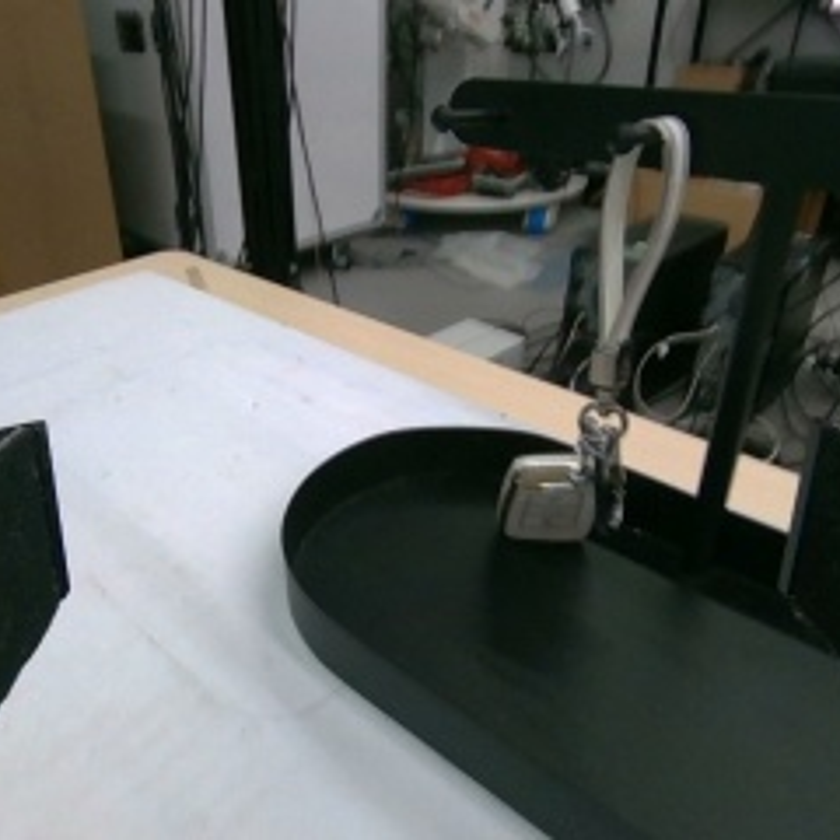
the key fob width across (cm) ... 3.8
